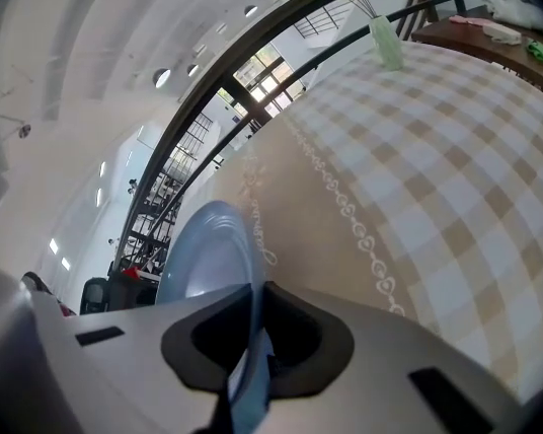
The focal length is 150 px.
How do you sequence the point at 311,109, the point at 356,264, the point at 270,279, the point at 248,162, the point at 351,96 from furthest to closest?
the point at 248,162 > the point at 311,109 > the point at 351,96 > the point at 270,279 > the point at 356,264

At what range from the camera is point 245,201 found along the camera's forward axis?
36.3cm

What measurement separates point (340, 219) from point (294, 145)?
215 mm

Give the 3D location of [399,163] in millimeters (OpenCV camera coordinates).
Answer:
(171, -68, 167)

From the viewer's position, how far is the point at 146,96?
324.4cm

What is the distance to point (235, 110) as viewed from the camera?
20.807 feet

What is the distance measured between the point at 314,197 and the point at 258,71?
8.041m

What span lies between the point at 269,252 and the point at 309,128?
285mm

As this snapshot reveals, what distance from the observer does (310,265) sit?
0.200 meters

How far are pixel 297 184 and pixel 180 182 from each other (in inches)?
189.66

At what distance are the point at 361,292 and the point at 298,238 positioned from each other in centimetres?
11.1

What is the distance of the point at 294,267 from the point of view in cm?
21.4

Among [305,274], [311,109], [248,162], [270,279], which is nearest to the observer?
[305,274]

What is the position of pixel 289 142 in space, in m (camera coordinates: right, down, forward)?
(0.044, -0.179, 0.347)

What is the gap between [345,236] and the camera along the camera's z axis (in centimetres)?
18.5

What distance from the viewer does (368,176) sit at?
19.3 cm

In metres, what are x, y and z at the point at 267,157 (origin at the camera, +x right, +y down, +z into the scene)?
(-0.008, -0.152, 0.379)

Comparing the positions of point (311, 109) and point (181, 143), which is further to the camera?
point (181, 143)

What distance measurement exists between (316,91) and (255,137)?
0.799 feet

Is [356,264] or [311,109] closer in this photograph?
[356,264]

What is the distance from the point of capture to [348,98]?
273mm

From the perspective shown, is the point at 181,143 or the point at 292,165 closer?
the point at 292,165

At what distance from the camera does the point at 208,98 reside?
1.533 ft
